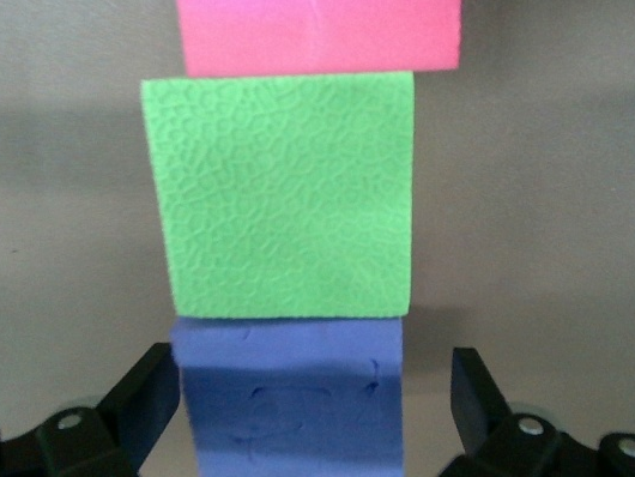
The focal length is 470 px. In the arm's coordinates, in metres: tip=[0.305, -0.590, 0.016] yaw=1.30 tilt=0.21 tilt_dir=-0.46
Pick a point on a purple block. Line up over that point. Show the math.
Purple block: pixel (295, 398)
Where the gripper would land: (316, 370)
Gap right in the image ≈ -0.001 m
Gap up in the image ≈ 0.019 m (measured in the arm's xy plane; from this camera angle, the point appears below the landing spot)
Image right, in the arm's axes = (cos(yaw), sin(yaw)) = (cos(1.30), sin(1.30)) = (0.267, 0.964)
Image up, in the arm's axes = (-sin(yaw), cos(yaw)) = (-0.964, 0.267)
Move = gap right · image right + gap up · image up = -0.001 · (0.267, 0.964) + 0.019 · (-0.964, 0.267) = (-0.019, 0.004) m
New position = tip + move = (0.305, -0.590) + (-0.019, 0.004) = (0.286, -0.586) m
Distance to move = √((-0.019)² + 0.004²) = 0.019 m
Lined up before moving (within 0.02 m)? 0.019 < 0.02, so yes
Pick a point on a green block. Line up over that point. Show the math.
Green block: pixel (284, 171)
Where the gripper would land: (316, 370)
Gap right in the image ≈ -0.002 m
Gap up in the image ≈ 0.081 m
Image right, in the arm's axes = (cos(yaw), sin(yaw)) = (cos(1.30), sin(1.30)) = (0.267, 0.964)
Image up, in the arm's axes = (-sin(yaw), cos(yaw)) = (-0.964, 0.267)
Move = gap right · image right + gap up · image up = -0.002 · (0.267, 0.964) + 0.081 · (-0.964, 0.267) = (-0.079, 0.020) m
New position = tip + move = (0.305, -0.590) + (-0.079, 0.020) = (0.226, -0.570) m
Distance to move = √((-0.079)² + 0.020²) = 0.081 m
Lined up before moving (within 0.02 m)? 0.081 ≥ 0.02, so no
